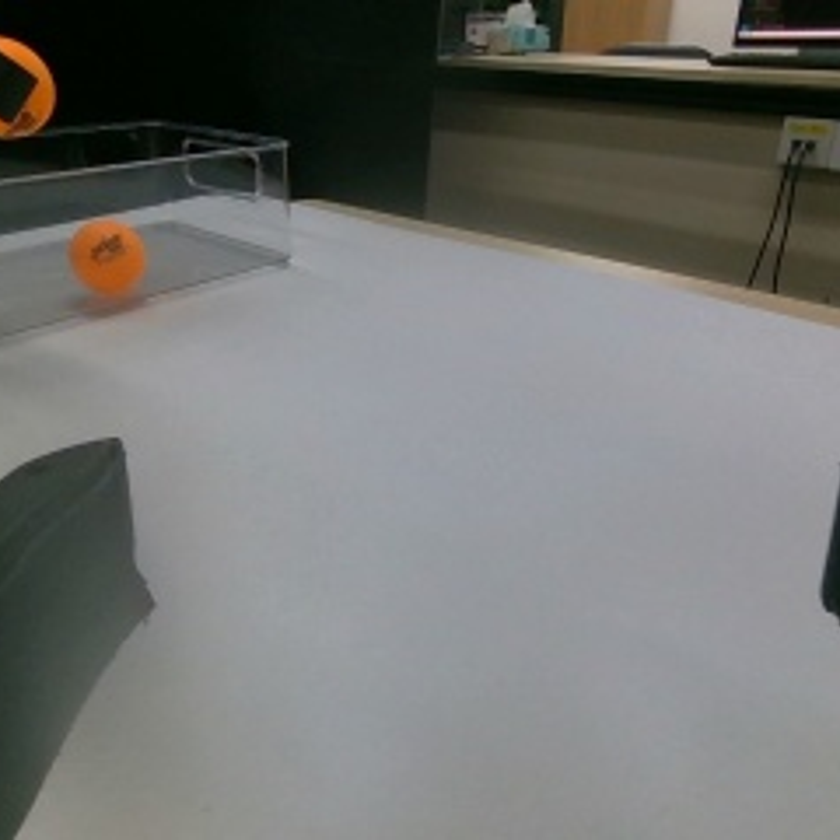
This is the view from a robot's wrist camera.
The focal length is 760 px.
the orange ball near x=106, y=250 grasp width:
4 cm
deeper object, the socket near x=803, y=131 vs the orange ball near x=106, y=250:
The socket
